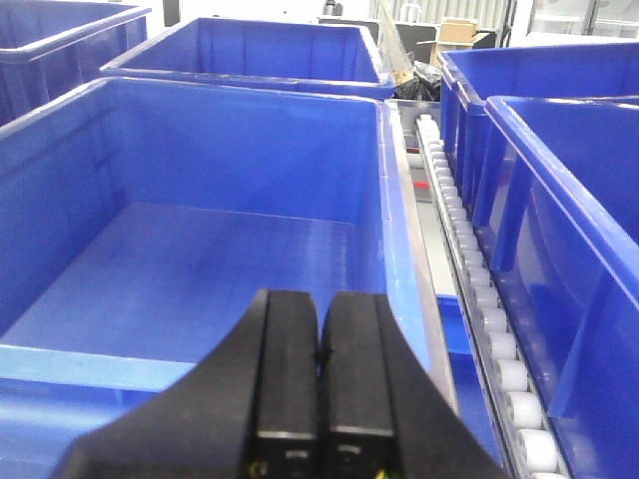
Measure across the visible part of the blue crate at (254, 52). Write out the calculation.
True size: about 34.3 cm
Opposite edges: (144, 43), (381, 63)
Size in pixels = sqrt((381 - 144)^2 + (63 - 43)^2) = 238 px
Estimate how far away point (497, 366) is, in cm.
45.2
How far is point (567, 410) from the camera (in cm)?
37.0
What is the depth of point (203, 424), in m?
0.069
